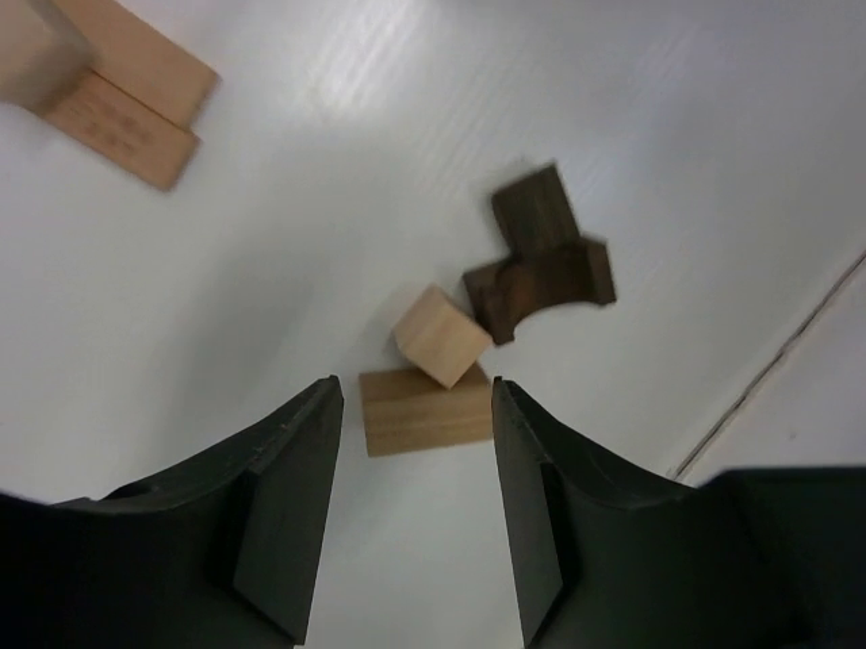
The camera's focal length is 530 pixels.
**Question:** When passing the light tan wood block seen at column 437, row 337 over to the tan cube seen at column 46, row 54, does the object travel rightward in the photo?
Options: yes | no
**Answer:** no

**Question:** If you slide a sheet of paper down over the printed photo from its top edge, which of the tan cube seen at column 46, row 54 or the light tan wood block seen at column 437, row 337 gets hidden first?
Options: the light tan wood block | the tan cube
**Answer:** the tan cube

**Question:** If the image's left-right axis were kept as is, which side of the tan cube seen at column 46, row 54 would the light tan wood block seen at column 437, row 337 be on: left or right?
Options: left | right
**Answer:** right

